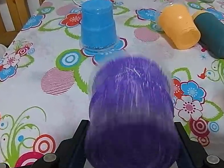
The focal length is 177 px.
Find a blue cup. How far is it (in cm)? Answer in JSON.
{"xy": [97, 28], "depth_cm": 28.1}
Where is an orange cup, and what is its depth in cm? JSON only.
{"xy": [181, 27], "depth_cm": 29.6}
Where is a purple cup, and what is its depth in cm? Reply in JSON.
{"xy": [132, 122], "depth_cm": 8.3}
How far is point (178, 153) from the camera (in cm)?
8.9
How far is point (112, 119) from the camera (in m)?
0.085
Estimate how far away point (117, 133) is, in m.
0.083
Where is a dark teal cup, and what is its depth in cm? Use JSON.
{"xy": [217, 35], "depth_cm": 29.7}
